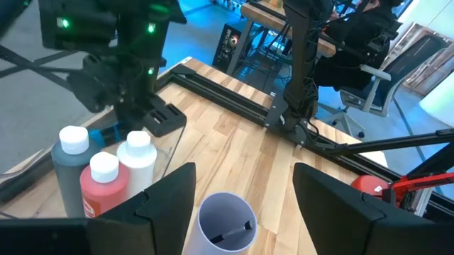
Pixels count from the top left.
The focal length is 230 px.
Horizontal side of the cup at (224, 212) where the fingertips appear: right
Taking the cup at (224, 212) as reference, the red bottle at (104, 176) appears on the left side in the photo.
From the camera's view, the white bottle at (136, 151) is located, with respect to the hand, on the left.
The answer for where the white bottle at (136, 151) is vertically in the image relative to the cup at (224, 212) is up.
